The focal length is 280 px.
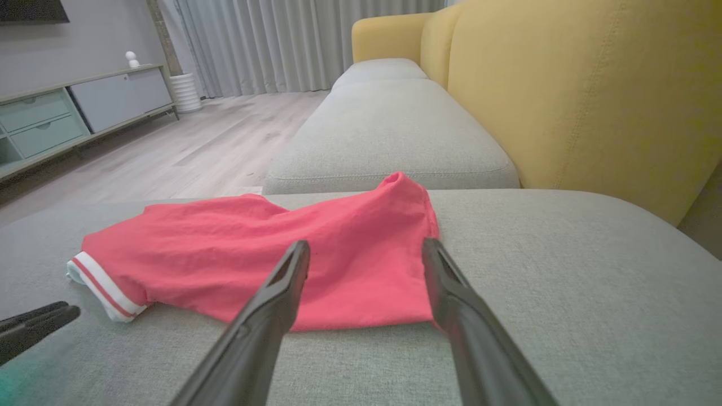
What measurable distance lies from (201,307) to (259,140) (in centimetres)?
189.5

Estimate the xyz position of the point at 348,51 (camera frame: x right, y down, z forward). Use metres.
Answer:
(-0.149, -2.022, 3.192)

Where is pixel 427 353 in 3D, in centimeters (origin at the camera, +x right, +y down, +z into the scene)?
(4.8, 9.2, 19.9)

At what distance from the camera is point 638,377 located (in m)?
0.177

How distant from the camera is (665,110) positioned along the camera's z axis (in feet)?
1.321

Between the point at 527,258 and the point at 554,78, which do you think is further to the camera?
the point at 554,78

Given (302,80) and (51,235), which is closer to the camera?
(51,235)

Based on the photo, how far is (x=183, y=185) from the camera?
1406 mm

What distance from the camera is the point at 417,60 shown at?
94.25 inches

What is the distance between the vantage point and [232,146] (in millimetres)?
1855

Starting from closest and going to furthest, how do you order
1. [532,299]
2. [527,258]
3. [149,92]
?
[532,299], [527,258], [149,92]

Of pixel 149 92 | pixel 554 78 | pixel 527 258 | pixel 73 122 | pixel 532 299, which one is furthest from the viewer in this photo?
pixel 149 92

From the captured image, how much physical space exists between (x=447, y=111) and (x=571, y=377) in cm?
77.3

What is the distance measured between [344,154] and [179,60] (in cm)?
340.6

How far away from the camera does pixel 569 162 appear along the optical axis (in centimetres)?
49.3

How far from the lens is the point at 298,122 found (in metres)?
2.224

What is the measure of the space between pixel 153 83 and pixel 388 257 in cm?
307.5

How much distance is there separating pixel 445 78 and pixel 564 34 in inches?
43.21

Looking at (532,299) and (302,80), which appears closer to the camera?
(532,299)

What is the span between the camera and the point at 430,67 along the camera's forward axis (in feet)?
5.702

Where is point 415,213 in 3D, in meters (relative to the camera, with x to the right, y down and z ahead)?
(0.055, -0.012, 0.281)

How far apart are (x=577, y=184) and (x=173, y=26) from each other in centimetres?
403.8

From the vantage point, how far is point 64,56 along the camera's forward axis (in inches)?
76.30
